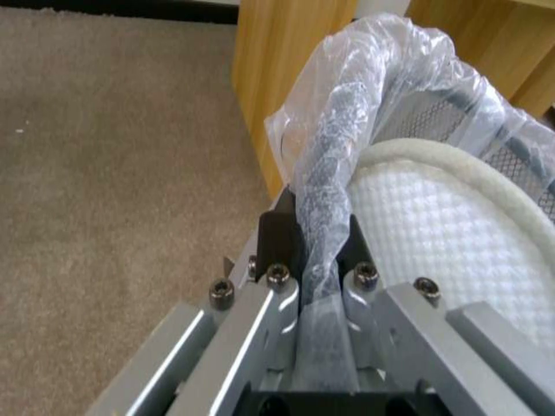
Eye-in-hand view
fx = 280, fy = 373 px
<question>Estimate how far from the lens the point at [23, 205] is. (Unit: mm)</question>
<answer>~445mm</answer>
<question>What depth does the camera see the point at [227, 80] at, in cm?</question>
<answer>~74.5cm</answer>
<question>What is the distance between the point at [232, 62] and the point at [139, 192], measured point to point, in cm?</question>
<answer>~35.8cm</answer>
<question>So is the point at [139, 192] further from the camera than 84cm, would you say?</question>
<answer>No</answer>
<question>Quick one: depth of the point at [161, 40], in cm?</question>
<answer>~75.2cm</answer>
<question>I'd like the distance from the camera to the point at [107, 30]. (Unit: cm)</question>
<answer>~71.0cm</answer>
